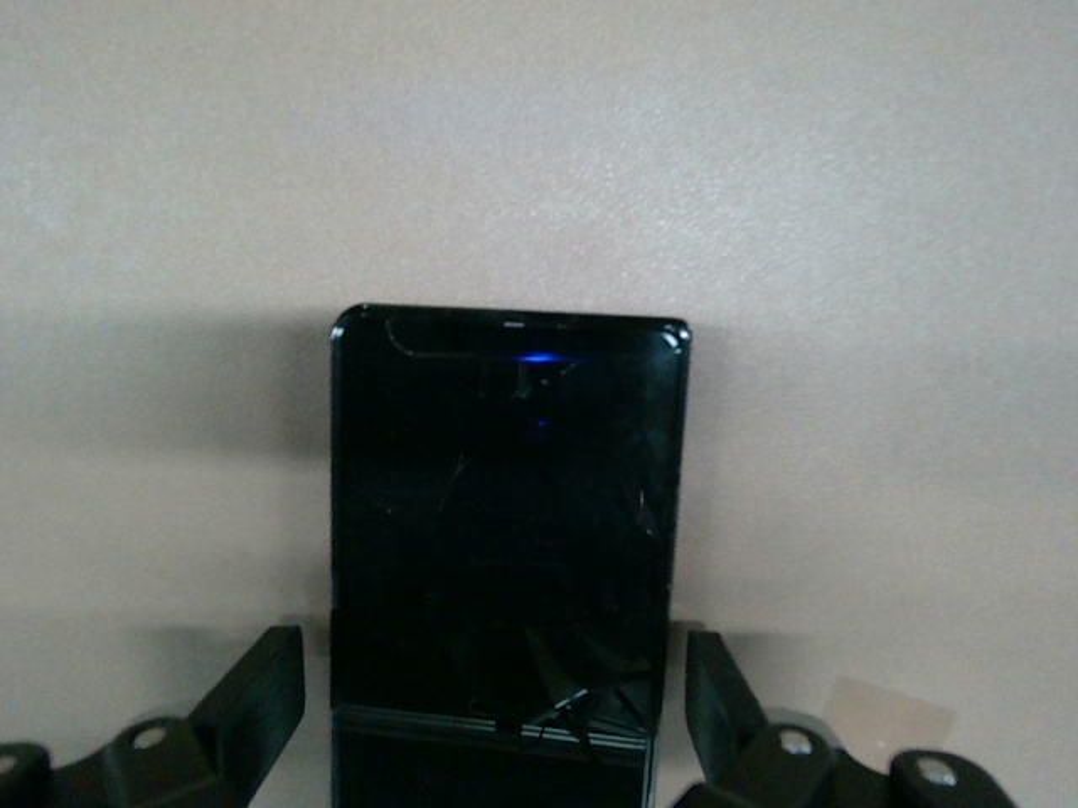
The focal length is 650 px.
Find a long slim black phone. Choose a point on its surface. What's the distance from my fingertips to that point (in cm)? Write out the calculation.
Where the fingertips would meet: at (500, 643), depth: about 16.4 cm
Long slim black phone: at (506, 489), depth: about 12.7 cm
Ahead = object depth - fingertip depth = 12.7 - 16.4 = -3.7 cm
Right of the fingertips: about 0.4 cm
Down from the fingertips: about -4.4 cm
Straight-line distance = sqrt(ahead^2 + right^2 + down^2) = sqrt((-3.7)^2 + 0.4^2 + (-4.4)^2) = 5.8 cm
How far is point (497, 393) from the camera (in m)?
0.125
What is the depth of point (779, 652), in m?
0.148
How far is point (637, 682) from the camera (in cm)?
13.3
